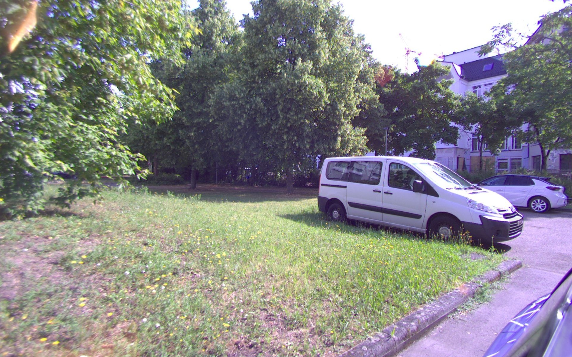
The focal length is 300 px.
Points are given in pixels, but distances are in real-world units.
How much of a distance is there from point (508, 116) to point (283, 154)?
15315 mm

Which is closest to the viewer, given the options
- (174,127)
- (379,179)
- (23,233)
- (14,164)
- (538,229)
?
(23,233)

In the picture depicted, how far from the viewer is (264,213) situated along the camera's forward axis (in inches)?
340

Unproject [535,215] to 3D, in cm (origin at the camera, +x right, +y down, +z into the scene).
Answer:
(877, 136, 1026)

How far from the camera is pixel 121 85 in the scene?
3.15 meters

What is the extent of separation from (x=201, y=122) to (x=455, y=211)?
15173mm

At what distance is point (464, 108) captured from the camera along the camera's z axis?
64.5ft

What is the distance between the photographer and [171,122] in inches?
814

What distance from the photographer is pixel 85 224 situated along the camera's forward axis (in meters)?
4.31

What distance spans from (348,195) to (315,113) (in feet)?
28.3

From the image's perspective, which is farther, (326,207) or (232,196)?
(232,196)

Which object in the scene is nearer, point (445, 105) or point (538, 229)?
point (538, 229)

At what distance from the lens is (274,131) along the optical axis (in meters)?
15.2

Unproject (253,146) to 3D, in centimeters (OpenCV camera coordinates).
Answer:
(-159, -150, 1631)

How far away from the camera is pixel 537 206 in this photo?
37.1 ft

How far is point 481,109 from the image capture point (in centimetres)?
1860

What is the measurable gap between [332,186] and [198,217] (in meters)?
3.93

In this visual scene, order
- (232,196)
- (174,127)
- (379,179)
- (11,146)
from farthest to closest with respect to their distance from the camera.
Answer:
(174,127) → (232,196) → (379,179) → (11,146)

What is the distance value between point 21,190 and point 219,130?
10.5 m

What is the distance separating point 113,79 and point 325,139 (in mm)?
13065

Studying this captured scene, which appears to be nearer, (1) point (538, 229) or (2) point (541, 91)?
(1) point (538, 229)

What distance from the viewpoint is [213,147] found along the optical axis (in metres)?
17.9

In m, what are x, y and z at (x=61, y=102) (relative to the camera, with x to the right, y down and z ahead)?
(-4.05, -1.29, 5.43)
